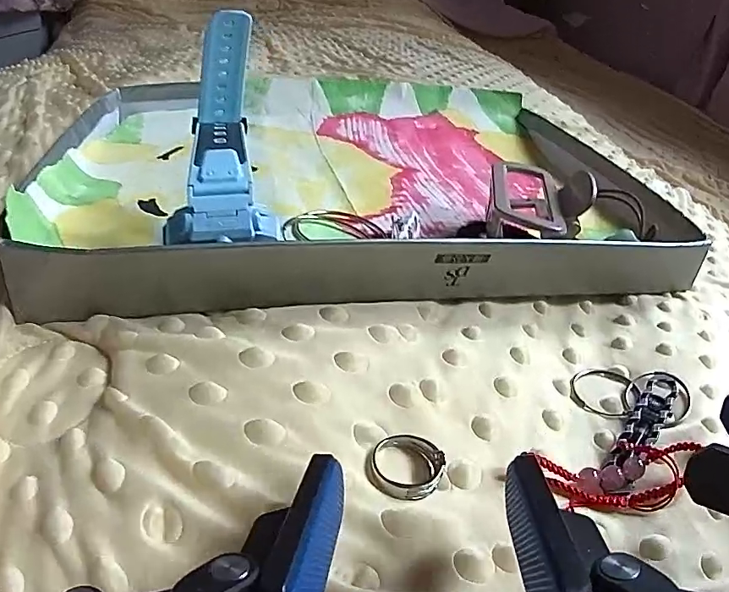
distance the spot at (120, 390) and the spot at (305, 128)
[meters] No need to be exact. roughly 0.27 meters
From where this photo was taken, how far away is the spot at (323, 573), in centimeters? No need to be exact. 9 centimeters from the camera.
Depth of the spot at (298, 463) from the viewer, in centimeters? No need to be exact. Estimated at 13 centimeters.
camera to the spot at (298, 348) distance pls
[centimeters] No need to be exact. Looks like 17 centimeters.
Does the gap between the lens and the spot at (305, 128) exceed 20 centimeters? yes
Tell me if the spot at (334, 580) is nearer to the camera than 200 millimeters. yes
